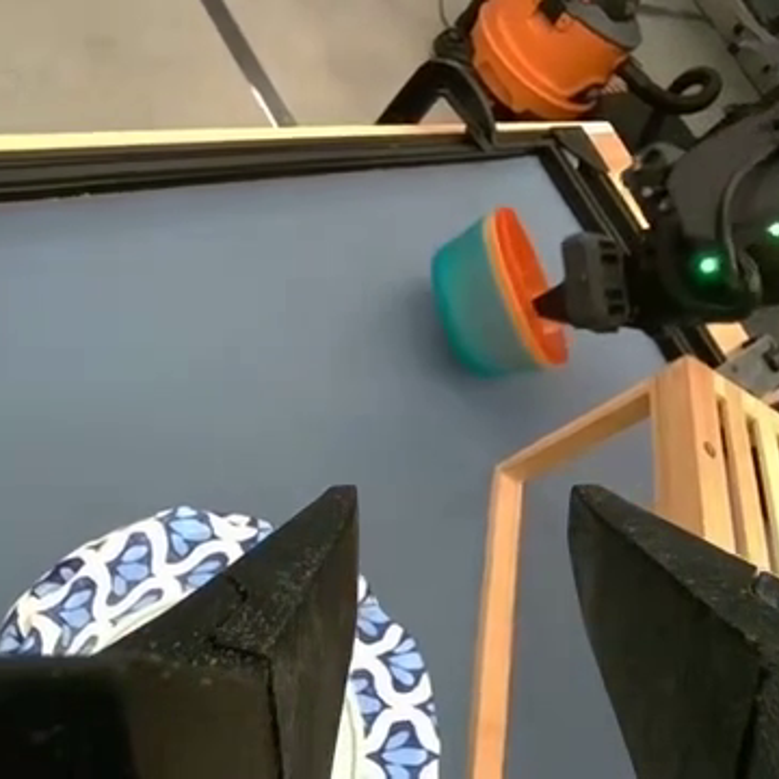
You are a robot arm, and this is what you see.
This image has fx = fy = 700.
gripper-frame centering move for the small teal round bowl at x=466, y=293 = 0.033 meters to the right, 0.044 meters down.
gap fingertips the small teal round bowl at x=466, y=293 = 0.394 meters.
